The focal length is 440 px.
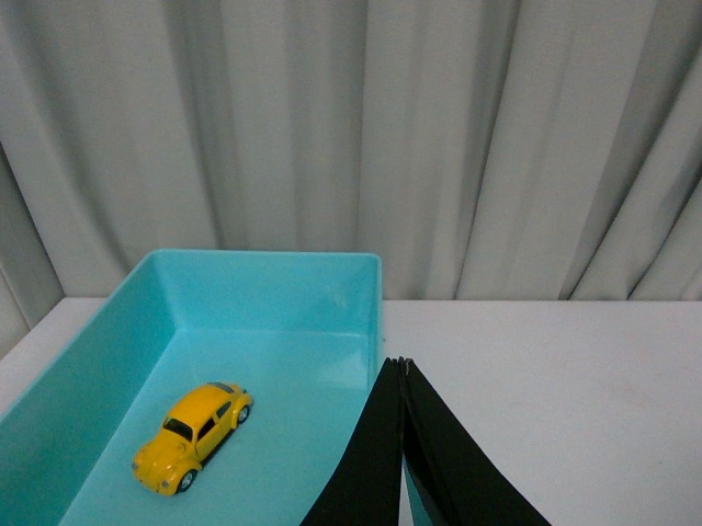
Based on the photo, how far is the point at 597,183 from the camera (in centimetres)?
45.2

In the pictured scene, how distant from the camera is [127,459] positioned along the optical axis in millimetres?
358

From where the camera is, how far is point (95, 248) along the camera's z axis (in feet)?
1.665

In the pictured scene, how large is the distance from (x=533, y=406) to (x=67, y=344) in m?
0.408

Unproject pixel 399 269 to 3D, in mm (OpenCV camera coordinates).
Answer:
(59, 0, 530)

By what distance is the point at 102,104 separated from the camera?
423 millimetres

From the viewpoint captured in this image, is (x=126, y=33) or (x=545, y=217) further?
(x=545, y=217)

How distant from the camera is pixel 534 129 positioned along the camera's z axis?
0.417 m

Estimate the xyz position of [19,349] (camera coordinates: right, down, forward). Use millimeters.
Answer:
(-366, 88, 479)

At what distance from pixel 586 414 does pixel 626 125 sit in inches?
11.30

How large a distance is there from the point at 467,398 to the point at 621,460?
135 millimetres

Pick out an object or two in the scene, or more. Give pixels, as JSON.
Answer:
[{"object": "turquoise bin", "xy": [274, 293]}]

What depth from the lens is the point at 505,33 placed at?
15.29 inches

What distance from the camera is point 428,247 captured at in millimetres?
512

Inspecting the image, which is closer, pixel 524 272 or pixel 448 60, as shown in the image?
pixel 448 60

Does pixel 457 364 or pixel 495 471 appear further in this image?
pixel 457 364

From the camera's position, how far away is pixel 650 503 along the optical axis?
0.339 meters

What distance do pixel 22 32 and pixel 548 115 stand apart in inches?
18.96
